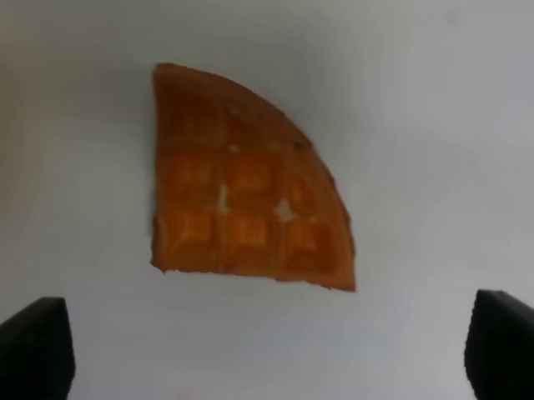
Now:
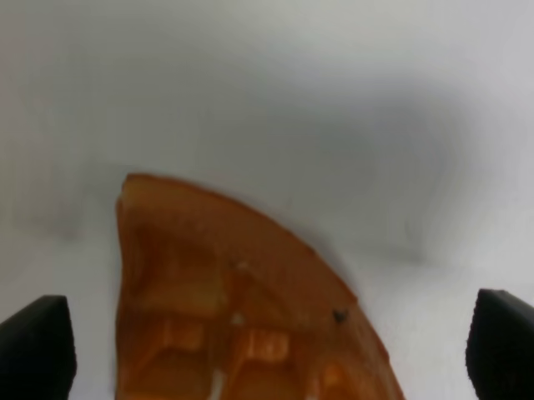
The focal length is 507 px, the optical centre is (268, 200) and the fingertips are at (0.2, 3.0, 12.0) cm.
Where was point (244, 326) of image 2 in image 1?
[238, 152]
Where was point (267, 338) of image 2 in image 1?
[253, 160]
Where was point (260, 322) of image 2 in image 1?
[248, 149]
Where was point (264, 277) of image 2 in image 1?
[248, 119]
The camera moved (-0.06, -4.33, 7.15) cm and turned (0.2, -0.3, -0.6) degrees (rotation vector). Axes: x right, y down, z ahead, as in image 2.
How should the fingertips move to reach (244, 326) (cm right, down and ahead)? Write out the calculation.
Same point in image 1: (238, 152)
Lens distortion: small
Corrected for the turn = (238, 152) rotated by (-0.2, 0.3, 0.6) degrees = (241, 154)
Shift in y = 154 − 326 = -172 px
Pixels from centre = 154 − 200 = -46 px
Depth = (focal length × move down − pixels from centre × move ahead) ÷ shift = (507 × (-4.33) − (-46) × 7.15) ÷ (-172) = (-2195.31 − (-328.9)) ÷ (-172) = -1866.41 ÷ (-172) = 10.9 cm
Right of the camera = (x − centre x) × depth ÷ focal length = (244 − 268) × 10.9 ÷ 507 = -0.5 cm
Down from the camera = (y − centre y) × depth ÷ focal length = (326 − 200) × 10.9 ÷ 507 = 2.7 cm
From the fingertips = (right, down, depth) − fingertips = (-0.5, 2.7, 10.9) − (0.2, 3.0, 12.0) = (-0.7, -0.3, -1.1) cm
Between the fingers? yes
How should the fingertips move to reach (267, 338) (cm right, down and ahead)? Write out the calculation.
Same point in image 1: (253, 160)
Lens distortion: small
Corrected for the turn = (253, 160) rotated by (-0.2, 0.3, 0.6) degrees = (256, 162)
Shift in y = 162 − 338 = -176 px
Pixels from centre = 162 − 200 = -38 px
Depth = (focal length × move down − pixels from centre × move ahead) ÷ shift = (507 × (-4.33) − (-38) × 7.15) ÷ (-176) = (-2195.31 − (-271.7)) ÷ (-176) = -1923.61 ÷ (-176) = 10.9 cm
Right of the camera = (x − centre x) × depth ÷ focal length = (267 − 268) × 10.9 ÷ 507 = 0.0 cm
Down from the camera = (y − centre y) × depth ÷ focal length = (338 − 200) × 10.9 ÷ 507 = 3.0 cm
From the fingertips = (right, down, depth) − fingertips = (0.0, 3.0, 10.9) − (0.2, 3.0, 12.0) = (-0.2, 0.0, -1.1) cm
Between the fingers? yes
